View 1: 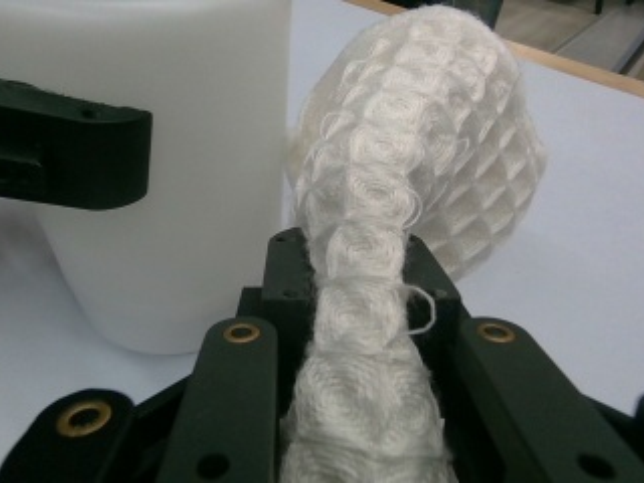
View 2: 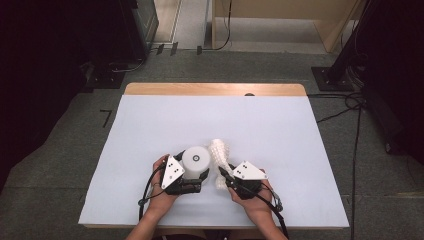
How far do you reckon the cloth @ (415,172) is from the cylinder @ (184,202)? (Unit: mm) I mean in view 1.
71 mm

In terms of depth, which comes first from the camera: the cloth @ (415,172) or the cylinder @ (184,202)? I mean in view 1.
the cloth

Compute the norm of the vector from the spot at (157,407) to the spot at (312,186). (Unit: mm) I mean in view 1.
51 mm

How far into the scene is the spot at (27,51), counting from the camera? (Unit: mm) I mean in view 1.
99 mm

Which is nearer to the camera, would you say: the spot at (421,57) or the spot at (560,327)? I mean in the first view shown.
the spot at (421,57)

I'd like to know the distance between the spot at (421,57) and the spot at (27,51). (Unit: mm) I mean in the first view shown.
92 mm

